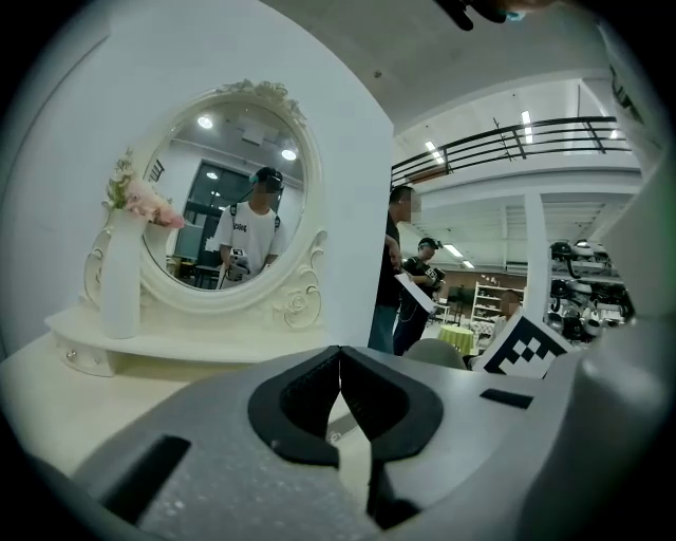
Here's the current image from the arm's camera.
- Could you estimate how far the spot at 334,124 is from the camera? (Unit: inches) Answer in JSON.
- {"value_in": 20}
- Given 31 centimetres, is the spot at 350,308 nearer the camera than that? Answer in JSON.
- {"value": false}
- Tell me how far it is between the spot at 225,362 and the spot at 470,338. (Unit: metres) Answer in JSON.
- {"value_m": 3.33}
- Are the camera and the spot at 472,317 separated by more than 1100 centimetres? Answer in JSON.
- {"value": false}
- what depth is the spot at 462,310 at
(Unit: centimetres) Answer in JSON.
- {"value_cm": 551}
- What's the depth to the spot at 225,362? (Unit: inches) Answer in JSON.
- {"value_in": 10}
